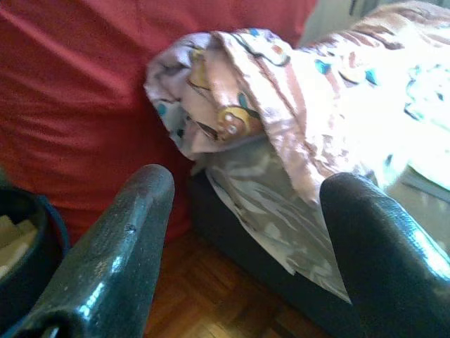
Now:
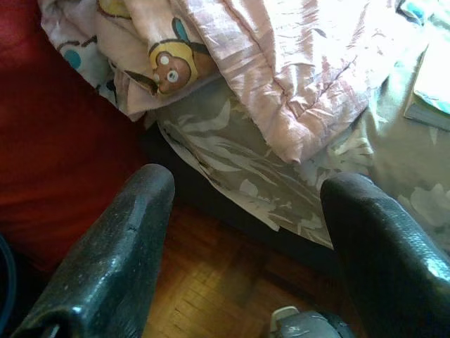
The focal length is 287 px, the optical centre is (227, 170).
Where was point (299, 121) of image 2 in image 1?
[319, 173]
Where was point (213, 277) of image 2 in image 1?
[226, 318]
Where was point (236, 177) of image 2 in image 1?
[263, 220]
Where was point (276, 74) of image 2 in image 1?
[305, 139]
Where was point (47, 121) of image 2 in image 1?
[125, 152]
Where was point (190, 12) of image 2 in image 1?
[250, 90]
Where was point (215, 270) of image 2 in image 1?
[229, 312]
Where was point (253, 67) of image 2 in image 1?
[290, 131]
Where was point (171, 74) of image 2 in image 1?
[231, 128]
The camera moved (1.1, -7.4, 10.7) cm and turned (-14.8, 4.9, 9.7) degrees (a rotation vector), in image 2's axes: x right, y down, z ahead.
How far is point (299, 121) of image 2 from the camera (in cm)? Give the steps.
Match in image 1: (319, 173)
Lens distortion: small
With the camera's turn undone = (319, 173) rotated by (14.8, -4.9, -9.7) degrees = (288, 85)
Parallax in y = 85 − 121 = -36 px
Pixels from centre = 85 − 170 = -85 px
Depth = (focal length × move down − pixels from centre × move ahead) ÷ parallax = (287 × (-7.4) − (-85) × 10.7) ÷ (-36) = (-2123.8 − (-909.5)) ÷ (-36) = -1214.3 ÷ (-36) = 33.7 cm
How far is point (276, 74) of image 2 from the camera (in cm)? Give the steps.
Match in image 1: (305, 139)
Lens distortion: small
With the camera's turn undone = (305, 139) rotated by (14.8, -4.9, -9.7) degrees = (271, 50)
Parallax in y = 50 − 74 = -24 px
Pixels from centre = 50 − 170 = -120 px
Depth = (focal length × move down − pixels from centre × move ahead) ÷ parallax = (287 × (-7.4) − (-120) × 10.7) ÷ (-24) = (-2123.8 − (-1284)) ÷ (-24) = -839.8 ÷ (-24) = 35.0 cm
